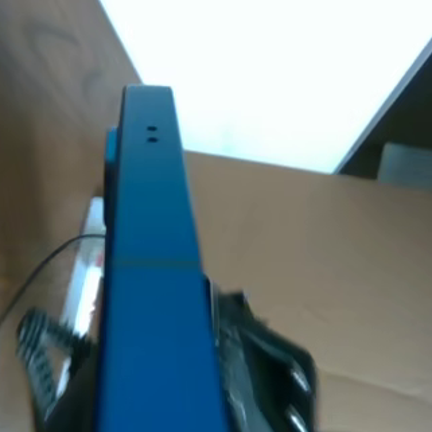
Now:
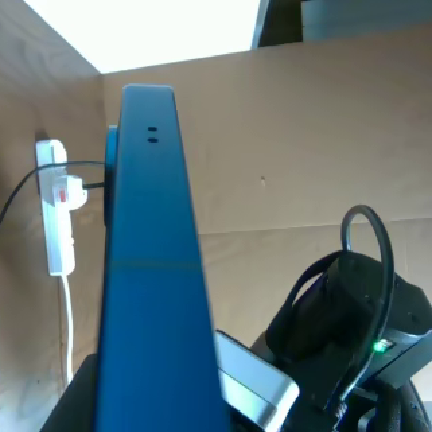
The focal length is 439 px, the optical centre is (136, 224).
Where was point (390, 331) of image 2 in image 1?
out of view
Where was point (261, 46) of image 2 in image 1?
[343, 173]
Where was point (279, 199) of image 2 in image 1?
[318, 335]
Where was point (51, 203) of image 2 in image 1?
[85, 266]
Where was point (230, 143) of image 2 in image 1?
[285, 259]
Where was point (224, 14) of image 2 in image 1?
[320, 133]
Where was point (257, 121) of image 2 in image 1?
[319, 247]
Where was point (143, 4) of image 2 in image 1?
[244, 99]
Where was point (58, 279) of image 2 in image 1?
hidden
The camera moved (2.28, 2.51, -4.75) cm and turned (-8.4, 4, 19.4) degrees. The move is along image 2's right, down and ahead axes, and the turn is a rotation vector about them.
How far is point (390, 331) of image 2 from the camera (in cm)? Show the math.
Match in image 1: out of view, so can't triangulate
Depth by eye ≈ 21.6 cm
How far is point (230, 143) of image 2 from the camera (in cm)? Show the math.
Match in image 1: (285, 259)
Lens distortion: small
With the camera's turn undone = (285, 259) rotated by (8.4, -4, -19.4) degrees = (245, 150)
Shift in x = 245 - 230 = 15 px
Pixels from centre = 245 - 136 = 109 px
Depth = (focal length × move right - pixels from centre × move ahead) / shift = (439 × 2.28 - 109 × (-4.75)) / 15 = (1000.92 - (-517.75)) / 15 = 1518.67 / 15 = 101.2 cm
